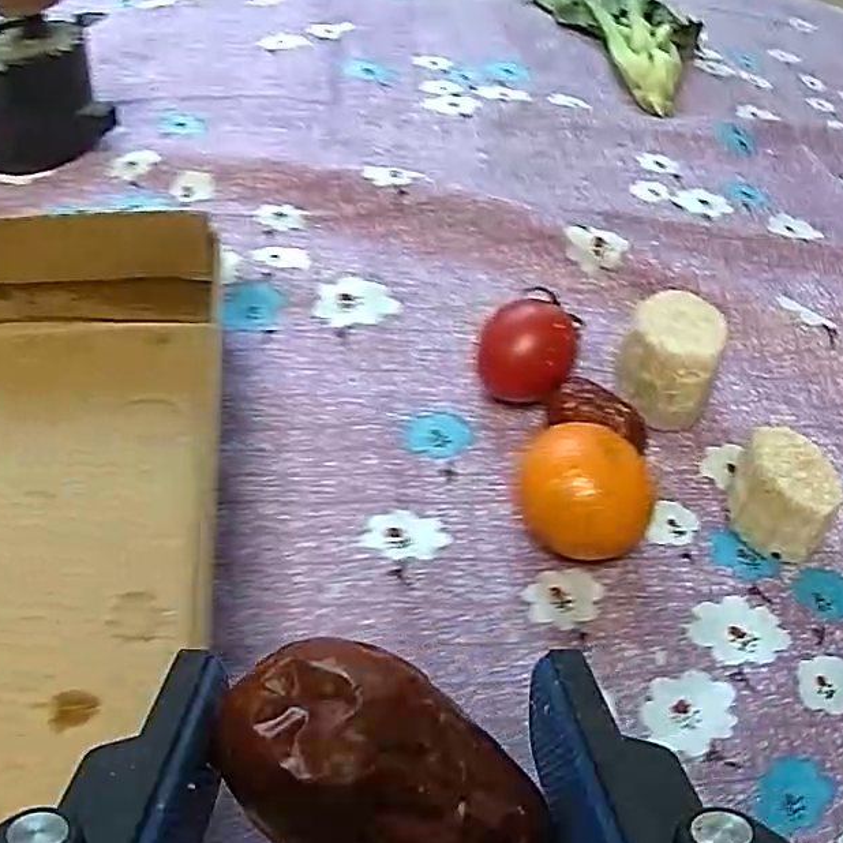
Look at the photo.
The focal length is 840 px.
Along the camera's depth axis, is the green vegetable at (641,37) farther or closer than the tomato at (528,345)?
farther
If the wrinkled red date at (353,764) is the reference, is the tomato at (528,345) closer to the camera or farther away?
farther
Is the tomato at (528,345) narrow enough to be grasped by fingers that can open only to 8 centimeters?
yes
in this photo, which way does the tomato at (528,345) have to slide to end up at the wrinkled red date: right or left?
left
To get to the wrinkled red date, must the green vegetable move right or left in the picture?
left
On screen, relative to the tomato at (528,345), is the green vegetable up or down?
up
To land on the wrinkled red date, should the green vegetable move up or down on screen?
down
